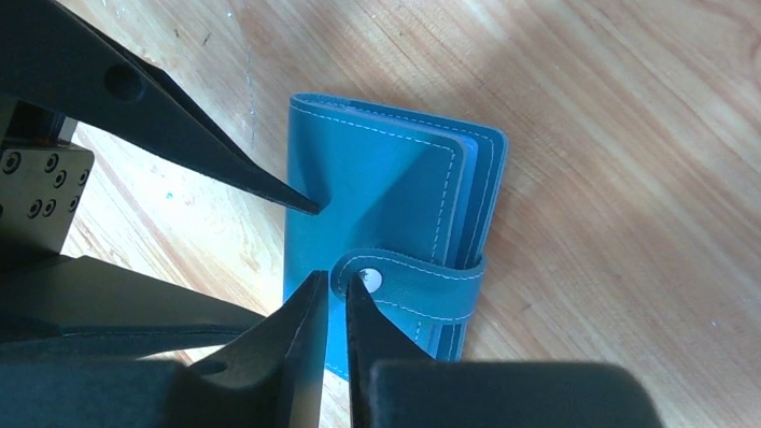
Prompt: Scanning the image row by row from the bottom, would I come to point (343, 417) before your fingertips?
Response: Yes

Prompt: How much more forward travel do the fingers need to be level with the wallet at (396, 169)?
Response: Around 2.4 cm

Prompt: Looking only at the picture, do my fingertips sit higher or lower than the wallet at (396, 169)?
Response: Lower

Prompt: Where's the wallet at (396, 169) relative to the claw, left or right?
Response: Right

